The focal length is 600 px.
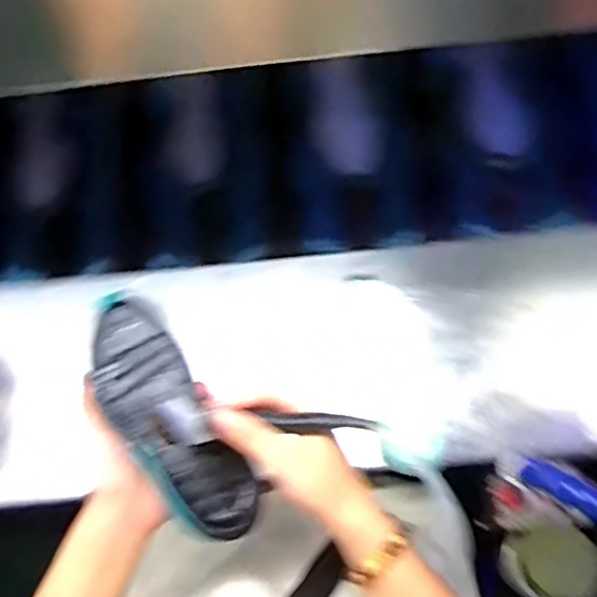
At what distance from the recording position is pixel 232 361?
2.067ft

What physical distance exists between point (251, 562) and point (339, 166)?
484mm

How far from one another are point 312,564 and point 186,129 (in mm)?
534

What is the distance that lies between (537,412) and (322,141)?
0.416 m

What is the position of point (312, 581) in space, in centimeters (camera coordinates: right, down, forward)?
(1.2, 23.2, 49.4)

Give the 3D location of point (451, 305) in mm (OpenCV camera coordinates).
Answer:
(171, 8, 676)

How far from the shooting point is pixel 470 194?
2.553 feet

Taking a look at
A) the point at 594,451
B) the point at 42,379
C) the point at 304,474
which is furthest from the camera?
the point at 42,379

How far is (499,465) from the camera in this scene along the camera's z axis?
1.980 feet

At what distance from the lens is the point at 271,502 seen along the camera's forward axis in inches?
22.19

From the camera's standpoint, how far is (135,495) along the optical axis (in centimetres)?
43.7

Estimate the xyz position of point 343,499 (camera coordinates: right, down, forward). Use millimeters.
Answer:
(30, 131, 395)

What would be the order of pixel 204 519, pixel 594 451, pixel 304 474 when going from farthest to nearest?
pixel 594 451
pixel 204 519
pixel 304 474

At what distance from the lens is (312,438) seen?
1.323 feet

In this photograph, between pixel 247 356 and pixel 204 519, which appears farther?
pixel 247 356

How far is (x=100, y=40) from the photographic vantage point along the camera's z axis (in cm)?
57.1

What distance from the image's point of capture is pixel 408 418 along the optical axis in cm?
62.9

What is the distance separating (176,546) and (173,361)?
0.745 feet

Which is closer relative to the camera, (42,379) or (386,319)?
(386,319)

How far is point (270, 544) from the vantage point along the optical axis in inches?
20.93

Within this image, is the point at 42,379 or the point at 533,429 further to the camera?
the point at 42,379

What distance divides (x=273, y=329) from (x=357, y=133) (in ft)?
0.941

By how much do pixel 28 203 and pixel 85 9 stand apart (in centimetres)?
32.3
